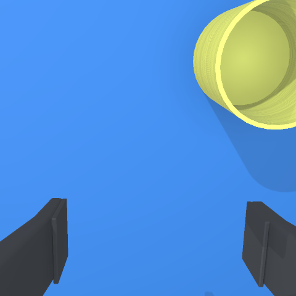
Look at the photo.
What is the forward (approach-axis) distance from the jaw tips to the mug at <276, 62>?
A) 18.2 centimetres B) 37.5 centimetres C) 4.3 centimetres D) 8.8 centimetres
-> A) 18.2 centimetres
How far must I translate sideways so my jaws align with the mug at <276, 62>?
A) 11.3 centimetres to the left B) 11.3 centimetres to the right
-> B) 11.3 centimetres to the right
